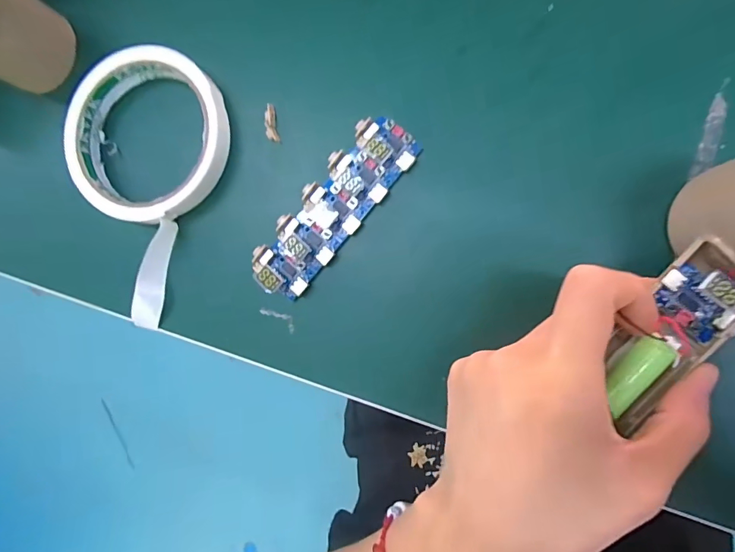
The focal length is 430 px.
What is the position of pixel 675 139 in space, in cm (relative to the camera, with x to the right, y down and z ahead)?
(15.3, -6.8, 21.3)

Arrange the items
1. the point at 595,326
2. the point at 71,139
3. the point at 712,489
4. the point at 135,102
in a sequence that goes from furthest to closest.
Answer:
the point at 135,102
the point at 71,139
the point at 712,489
the point at 595,326

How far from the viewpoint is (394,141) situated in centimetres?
22.3

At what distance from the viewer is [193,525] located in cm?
122.7

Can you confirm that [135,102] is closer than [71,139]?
No

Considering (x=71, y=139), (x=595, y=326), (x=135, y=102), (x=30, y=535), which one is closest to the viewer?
(x=595, y=326)

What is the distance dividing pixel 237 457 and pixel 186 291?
47.30 inches

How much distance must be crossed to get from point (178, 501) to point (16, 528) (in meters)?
0.368

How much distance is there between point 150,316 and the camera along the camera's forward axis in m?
0.243

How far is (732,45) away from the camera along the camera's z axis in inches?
8.02

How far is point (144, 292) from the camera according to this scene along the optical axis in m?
0.238

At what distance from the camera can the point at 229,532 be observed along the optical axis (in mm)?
1248

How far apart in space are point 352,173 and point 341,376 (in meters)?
0.110

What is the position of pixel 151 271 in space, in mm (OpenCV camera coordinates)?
(-121, -2, 238)

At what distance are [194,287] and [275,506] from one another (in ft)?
4.140

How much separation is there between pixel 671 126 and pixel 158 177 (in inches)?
11.93

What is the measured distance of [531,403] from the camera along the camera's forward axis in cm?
15.5

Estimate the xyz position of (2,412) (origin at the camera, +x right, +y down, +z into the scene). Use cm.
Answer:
(-107.7, 40.2, 126.0)

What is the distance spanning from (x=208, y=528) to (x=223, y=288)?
4.210ft

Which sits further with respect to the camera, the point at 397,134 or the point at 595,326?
the point at 397,134

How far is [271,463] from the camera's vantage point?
132.1cm

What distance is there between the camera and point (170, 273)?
0.245 meters
